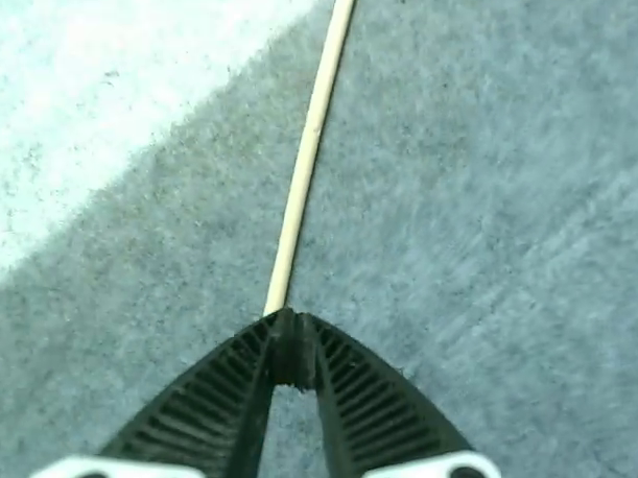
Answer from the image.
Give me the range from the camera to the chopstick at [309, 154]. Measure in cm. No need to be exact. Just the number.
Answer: 16
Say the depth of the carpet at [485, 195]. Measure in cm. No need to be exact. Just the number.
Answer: 15
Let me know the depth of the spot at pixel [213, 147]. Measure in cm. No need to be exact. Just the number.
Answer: 16
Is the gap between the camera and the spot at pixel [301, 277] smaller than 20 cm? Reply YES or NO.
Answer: YES
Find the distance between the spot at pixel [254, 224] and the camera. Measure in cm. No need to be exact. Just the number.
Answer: 16
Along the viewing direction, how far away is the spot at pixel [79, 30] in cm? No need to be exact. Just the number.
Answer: 17
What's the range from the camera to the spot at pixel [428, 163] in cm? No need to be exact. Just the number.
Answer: 15
